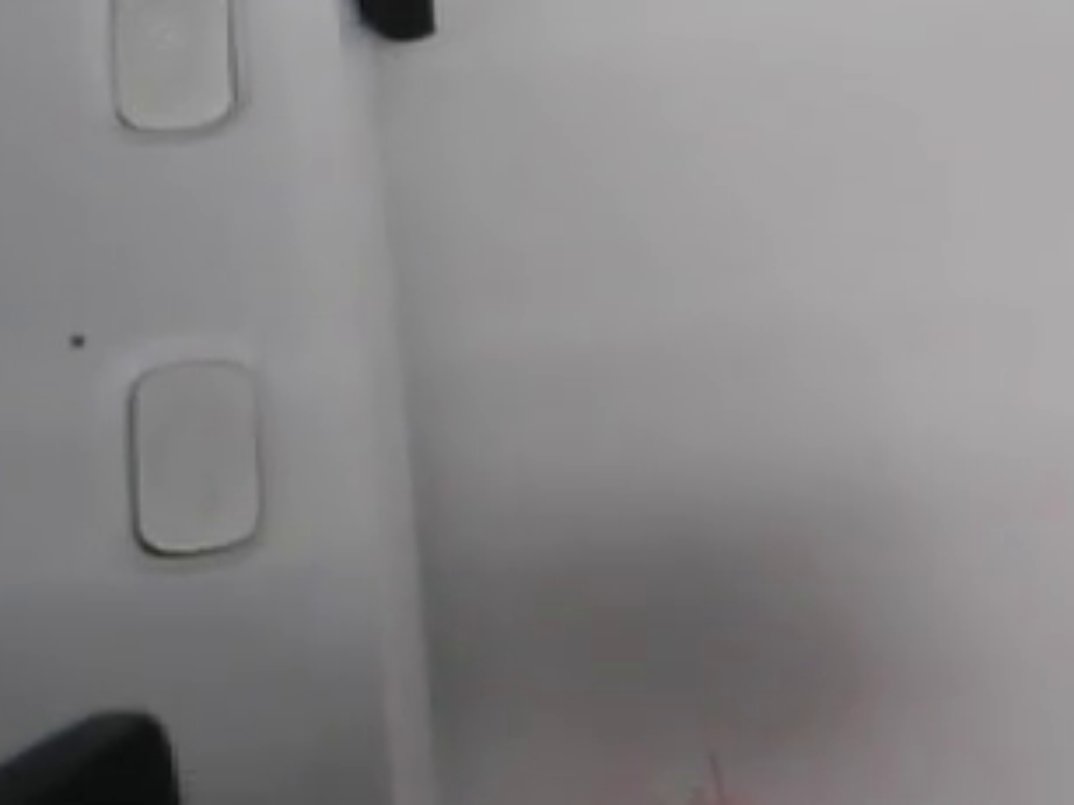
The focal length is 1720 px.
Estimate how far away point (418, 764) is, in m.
0.166
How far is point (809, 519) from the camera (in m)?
0.188
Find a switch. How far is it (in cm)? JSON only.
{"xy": [194, 414], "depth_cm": 15.9}
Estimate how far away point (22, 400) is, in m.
0.158
